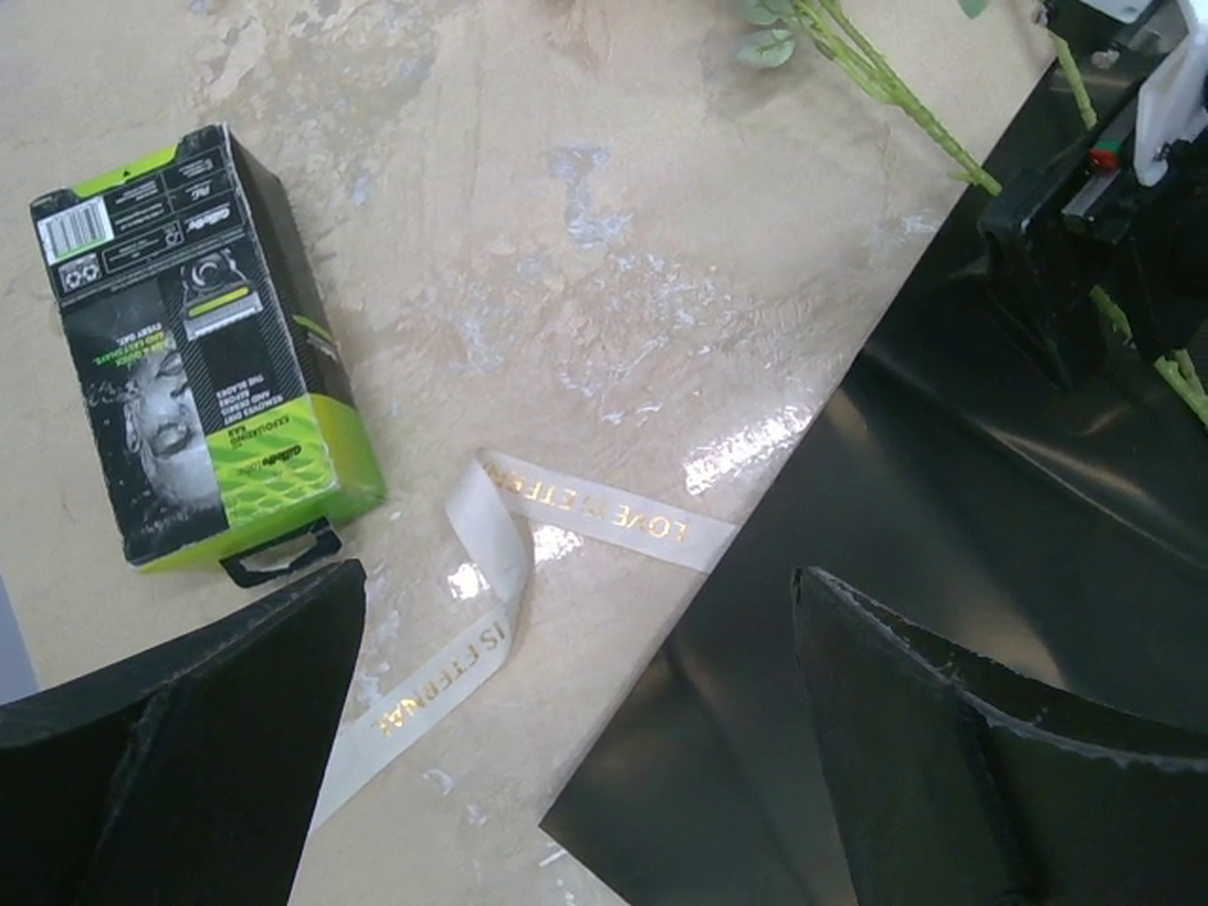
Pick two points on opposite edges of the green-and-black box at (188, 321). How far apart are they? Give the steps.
Physical span ≈ 18.3 cm
Edges: (136, 162), (262, 542)
Apparent span = √((262 - 136)² + (542 - 162)²) = 400 px
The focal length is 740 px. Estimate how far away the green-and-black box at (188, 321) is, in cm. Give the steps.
Depth = focal length × physical span / apparent span = 740 × 18.3 / 400 = 33.9 cm
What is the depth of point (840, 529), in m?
0.333
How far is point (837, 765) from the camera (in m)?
0.120
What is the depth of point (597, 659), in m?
0.337
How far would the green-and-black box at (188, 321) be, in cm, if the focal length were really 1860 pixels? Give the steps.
Depth = focal length × physical span / apparent span = 1860 × 18.3 / 400 = 85.1 cm
